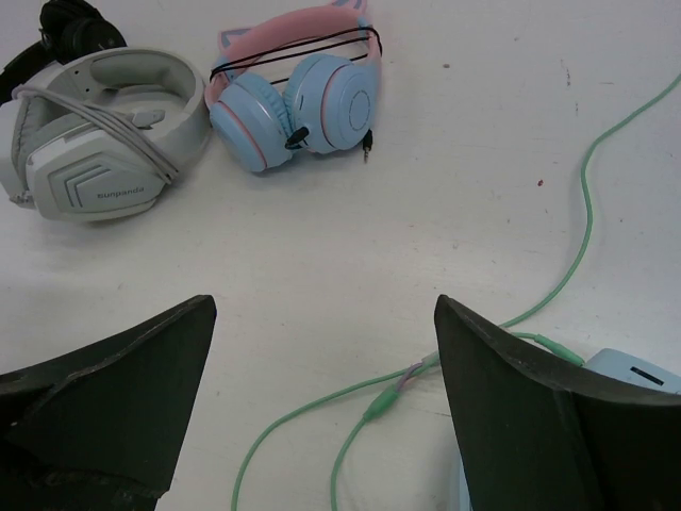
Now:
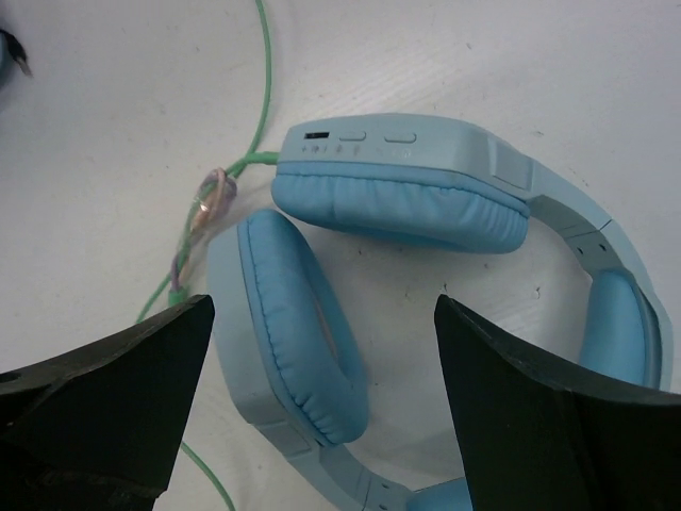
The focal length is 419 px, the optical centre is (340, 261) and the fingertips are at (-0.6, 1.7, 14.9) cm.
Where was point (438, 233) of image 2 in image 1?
out of view
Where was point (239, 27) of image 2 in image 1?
[552, 227]
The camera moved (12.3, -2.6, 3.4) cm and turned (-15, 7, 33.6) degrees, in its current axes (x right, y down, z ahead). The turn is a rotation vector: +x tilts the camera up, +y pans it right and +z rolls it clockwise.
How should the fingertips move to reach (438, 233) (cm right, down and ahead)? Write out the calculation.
In image 1: out of view, so can't triangulate
Depth by eye ≈ 16.9 cm
Right of the camera = (x - centre x) · depth / focal length = (438 - 340) · 16.9 / 419 = 4.0 cm
Down from the camera = (y - centre y) · depth / focal length = (233 - 261) · 16.9 / 419 = -1.1 cm
Offset = (right, down, depth) - fingertips = (4.0, -1.1, 16.9) - (-0.6, 1.7, 14.9) = (4.6, -2.8, 2.0) cm
Would the fingertips close on that exact spot? no
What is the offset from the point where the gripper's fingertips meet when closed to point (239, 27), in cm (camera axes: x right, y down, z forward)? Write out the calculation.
In image 1: (552, 227)
Lens distortion: small
Without the rotation = (552, 227) rotated by (15, -7, -33.6) degrees = (422, 17)
Shift in x = 422 - 239 = 183 px
Pixels from centre = 422 - 340 = 82 px
Depth = (focal length · move right - pixels from centre · move ahead) / shift = (419 · 12.3 - 82 · 3.4) / 183 = (5153.7 - 278.8) / 183 = 4874.9 / 183 = 26.6 cm
Right of the camera ≈ -6.5 cm
Down from the camera ≈ -15.1 cm
Offset = (right, down, depth) - fingertips = (-6.5, -15.1, 26.6) - (-0.6, 1.7, 14.9) = (-5.9, -16.8, 11.7) cm
Would the fingertips close on that exact spot? no
